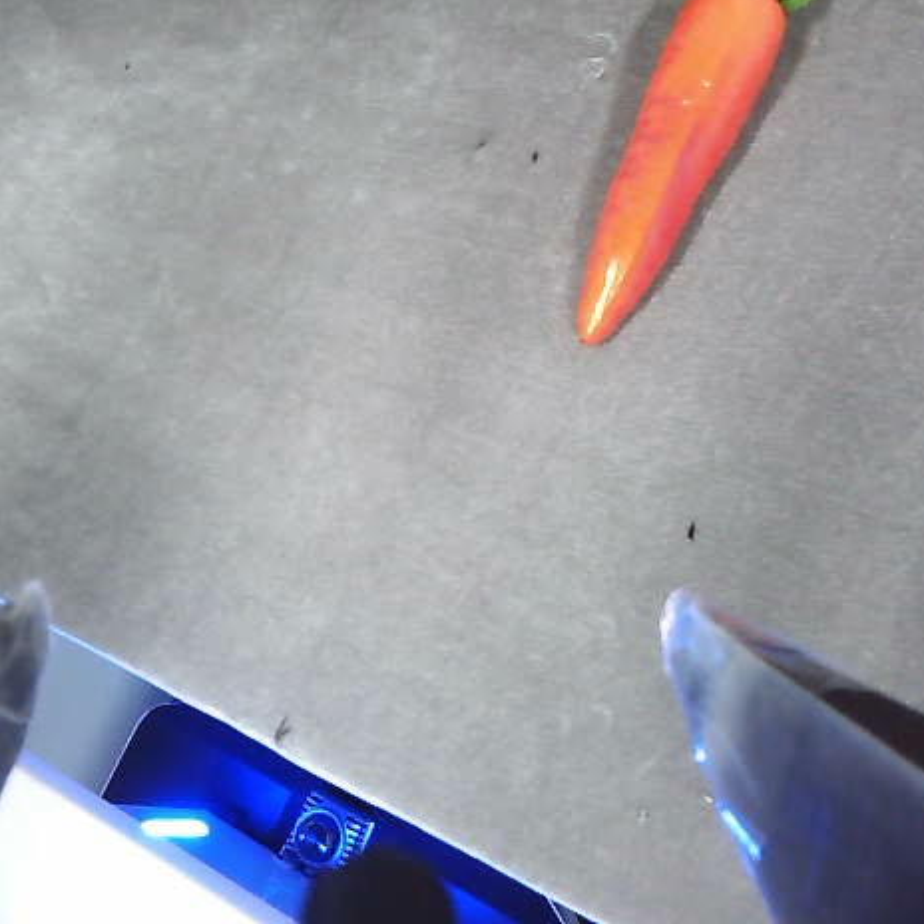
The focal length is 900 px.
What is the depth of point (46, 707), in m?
1.053
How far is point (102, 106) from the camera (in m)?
0.441
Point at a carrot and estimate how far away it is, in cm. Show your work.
Location: (721, 48)
Edge pixels: (637, 121), (720, 164)
Size in pixels = √((720 − 637)² + (164 − 121)²) = 93 px
Actual size ≈ 3.4 cm
Depth = focal length × actual size ÷ size in pixels = 900 × 3.4 ÷ 93 = 32.9 cm
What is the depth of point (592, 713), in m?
0.305
